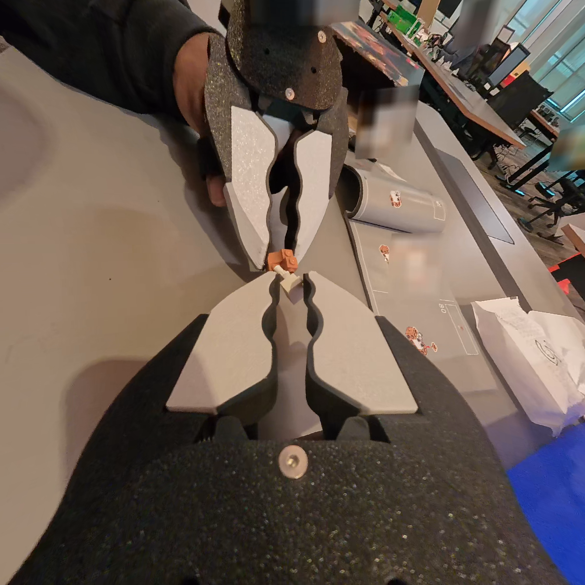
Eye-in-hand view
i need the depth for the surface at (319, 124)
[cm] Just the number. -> 16.1
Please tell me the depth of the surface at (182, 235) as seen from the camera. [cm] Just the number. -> 18.5
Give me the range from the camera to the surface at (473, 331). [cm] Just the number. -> 26.9
